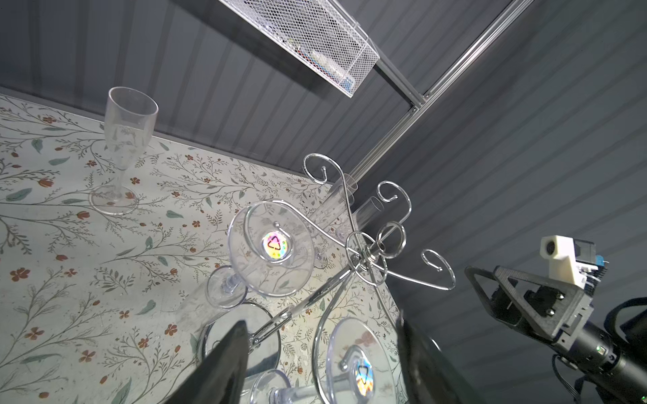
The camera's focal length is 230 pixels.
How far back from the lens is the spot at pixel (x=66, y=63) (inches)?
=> 17 inches from the camera.
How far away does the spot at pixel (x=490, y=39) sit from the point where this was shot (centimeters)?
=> It's 72 centimeters away.
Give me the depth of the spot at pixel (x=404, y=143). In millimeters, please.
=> 905 millimeters, roughly.
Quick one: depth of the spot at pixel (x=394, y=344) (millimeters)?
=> It's 653 millimeters away.
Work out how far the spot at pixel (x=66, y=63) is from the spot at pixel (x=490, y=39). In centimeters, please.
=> I get 109 centimeters.
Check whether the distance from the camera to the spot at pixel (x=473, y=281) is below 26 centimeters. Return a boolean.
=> false
